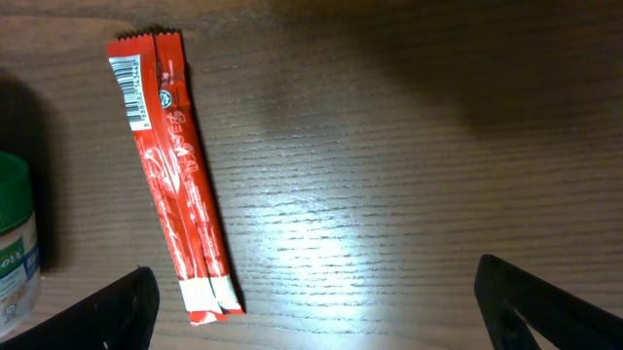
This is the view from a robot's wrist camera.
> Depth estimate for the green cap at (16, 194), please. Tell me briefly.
Roughly 151 mm from the viewpoint.
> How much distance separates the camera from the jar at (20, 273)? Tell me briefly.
159 mm from the camera.
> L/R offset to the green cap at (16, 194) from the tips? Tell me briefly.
142 mm to the left or so.
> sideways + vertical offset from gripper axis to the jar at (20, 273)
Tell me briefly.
You'd move 146 mm to the left and 41 mm down.
